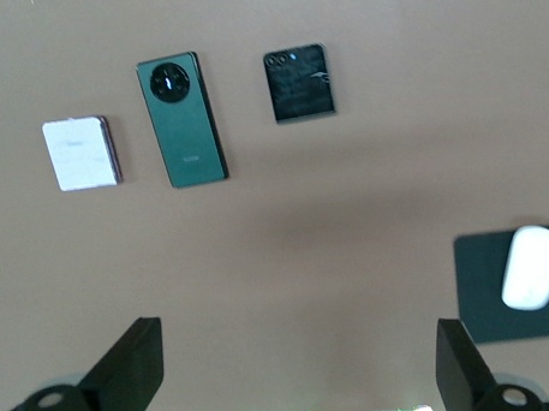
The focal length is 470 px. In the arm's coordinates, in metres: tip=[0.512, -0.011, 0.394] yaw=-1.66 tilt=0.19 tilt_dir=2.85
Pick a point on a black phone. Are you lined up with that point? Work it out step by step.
Black phone: at (297, 70)
Spot straight below the gripper: (333, 113)
Offset right in the image ≈ -0.041 m
Offset up in the image ≈ 0.052 m
Image right, in the arm's axes = (cos(yaw), sin(yaw)) = (cos(-1.66), sin(-1.66)) = (-0.089, -0.996)
Image up, in the arm's axes = (-sin(yaw), cos(yaw)) = (0.996, -0.089)
Move = offset right · image right + offset up · image up = -0.041 · (-0.089, -0.996) + 0.052 · (0.996, -0.089) = (0.055, 0.036) m
Target = tip + move = (0.512, -0.011) + (0.055, 0.036) = (0.567, 0.025) m
Distance to move = √(0.055² + 0.036²) = 0.066 m
Lined up (within 0.02 m)? 0.066 ≥ 0.02, so no
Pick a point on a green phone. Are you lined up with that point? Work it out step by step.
Green phone: at (172, 81)
Spot straight below the gripper: (333, 113)
Offset right in the image ≈ -0.187 m
Offset up in the image ≈ 0.043 m
Image right, in the arm's axes = (cos(yaw), sin(yaw)) = (cos(-1.66), sin(-1.66)) = (-0.089, -0.996)
Image up, in the arm's axes = (-sin(yaw), cos(yaw)) = (0.996, -0.089)
Move = offset right · image right + offset up · image up = -0.187 · (-0.089, -0.996) + 0.043 · (0.996, -0.089) = (0.059, 0.182) m
Target = tip + move = (0.512, -0.011) + (0.059, 0.182) = (0.571, 0.171) m
Distance to move = √(0.059² + 0.182²) = 0.191 m
Lined up (within 0.02 m)? 0.191 ≥ 0.02, so no
